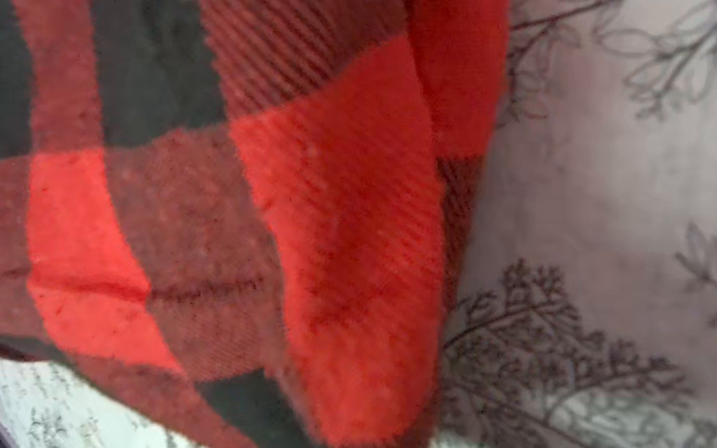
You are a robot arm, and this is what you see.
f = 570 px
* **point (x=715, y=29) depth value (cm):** 6
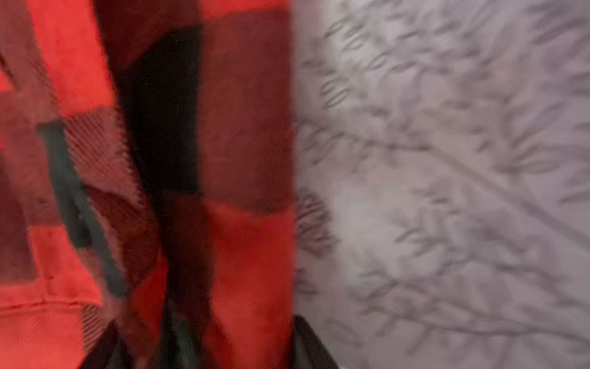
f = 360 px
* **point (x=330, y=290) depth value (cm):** 10
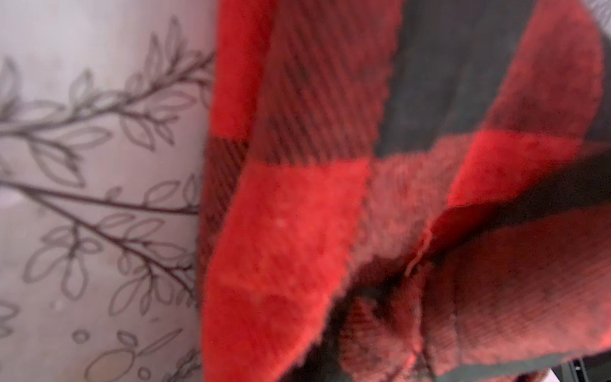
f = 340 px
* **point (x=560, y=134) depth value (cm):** 7
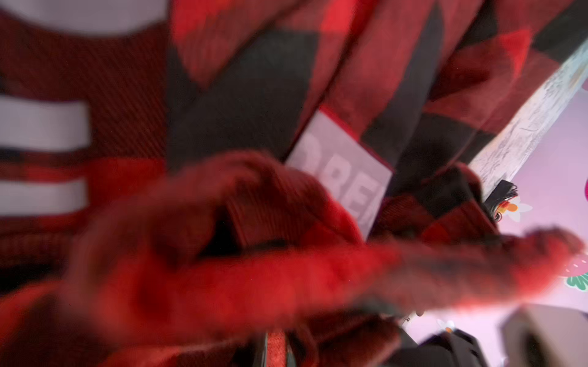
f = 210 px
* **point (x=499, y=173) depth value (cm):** 33
